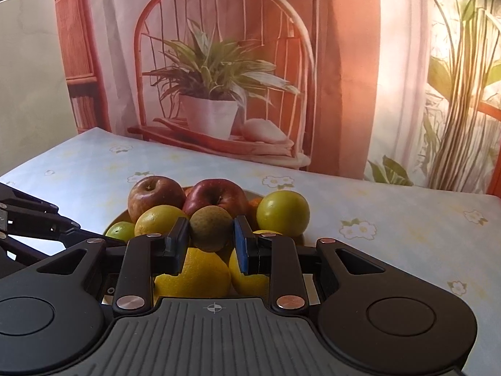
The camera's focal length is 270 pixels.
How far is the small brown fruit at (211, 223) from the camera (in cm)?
13.8
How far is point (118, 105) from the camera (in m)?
0.683
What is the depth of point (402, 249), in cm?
22.5
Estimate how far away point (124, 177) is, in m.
0.412
